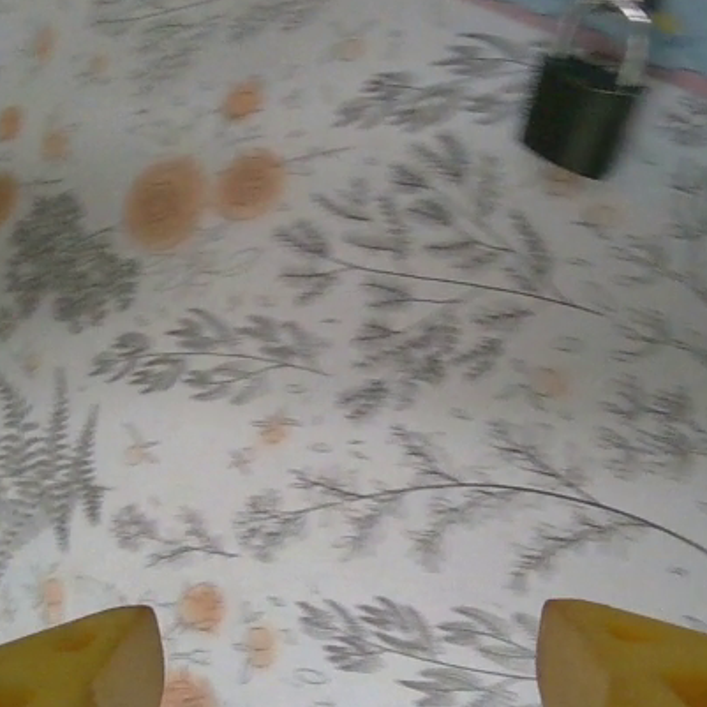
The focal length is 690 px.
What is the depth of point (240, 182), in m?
0.274
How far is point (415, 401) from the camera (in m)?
0.230
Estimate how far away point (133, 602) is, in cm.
26.4
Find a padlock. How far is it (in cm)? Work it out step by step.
Position in the image: (580, 110)
Endpoints: (545, 57), (638, 98)
Apparent span = √((638 − 545)² + (98 − 57)²) = 102 px
Actual span ≈ 3.0 cm
Depth = focal length × actual span ÷ apparent span = 690 × 3.0 ÷ 102 = 20.3 cm
